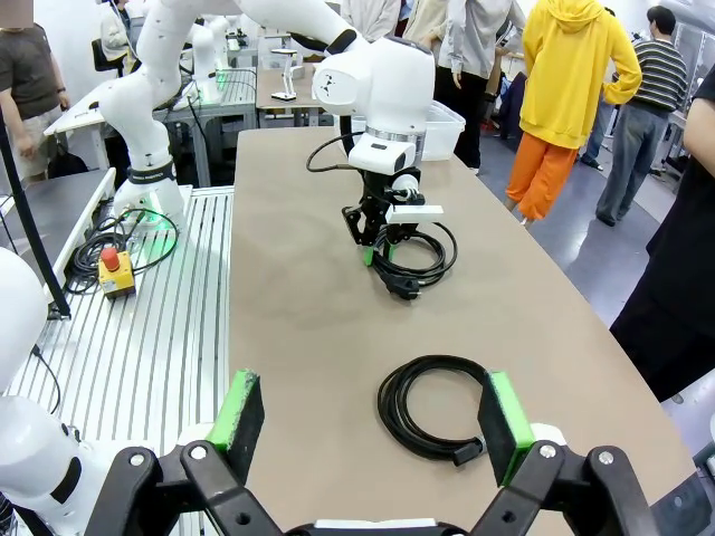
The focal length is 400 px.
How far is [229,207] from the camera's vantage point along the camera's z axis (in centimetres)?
106.6

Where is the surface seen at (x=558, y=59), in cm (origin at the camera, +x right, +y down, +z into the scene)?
(90.1, -98.4, 149.8)

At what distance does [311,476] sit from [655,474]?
1.473ft

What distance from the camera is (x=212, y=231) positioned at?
975 millimetres

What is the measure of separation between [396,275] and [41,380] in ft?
2.270

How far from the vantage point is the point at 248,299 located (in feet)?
1.942

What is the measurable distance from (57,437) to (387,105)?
566 millimetres

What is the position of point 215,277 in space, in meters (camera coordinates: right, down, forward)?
(-0.315, 0.003, 0.844)

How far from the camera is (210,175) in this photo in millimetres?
2369

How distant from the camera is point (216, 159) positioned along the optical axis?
239.1 centimetres

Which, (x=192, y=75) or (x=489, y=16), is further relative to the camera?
(x=192, y=75)

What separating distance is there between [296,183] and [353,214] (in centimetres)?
30.8

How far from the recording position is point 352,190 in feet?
2.853

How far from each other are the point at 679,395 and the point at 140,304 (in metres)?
2.261

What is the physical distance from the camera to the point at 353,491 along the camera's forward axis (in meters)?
0.386

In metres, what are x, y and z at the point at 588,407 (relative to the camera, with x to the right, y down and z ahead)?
(0.315, 0.180, 0.475)

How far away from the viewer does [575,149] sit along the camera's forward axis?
172.1 centimetres

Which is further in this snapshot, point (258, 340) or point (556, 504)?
point (258, 340)

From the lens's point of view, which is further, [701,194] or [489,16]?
[489,16]

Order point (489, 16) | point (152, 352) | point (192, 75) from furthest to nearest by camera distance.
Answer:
point (192, 75), point (489, 16), point (152, 352)

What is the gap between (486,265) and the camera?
2.297 feet

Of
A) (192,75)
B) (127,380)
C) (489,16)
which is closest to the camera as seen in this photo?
(127,380)

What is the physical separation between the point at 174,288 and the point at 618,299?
2.282 metres
